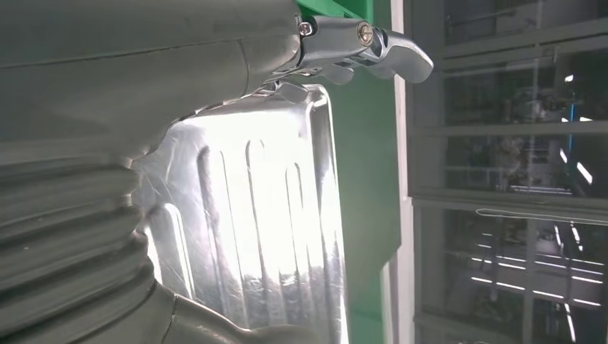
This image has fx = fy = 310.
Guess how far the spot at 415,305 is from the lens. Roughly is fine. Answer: 302 cm
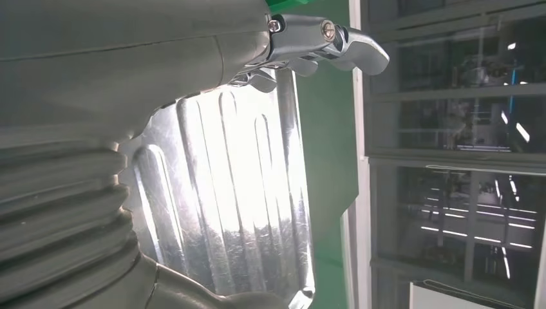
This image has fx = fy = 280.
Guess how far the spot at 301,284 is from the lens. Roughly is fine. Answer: 38 cm
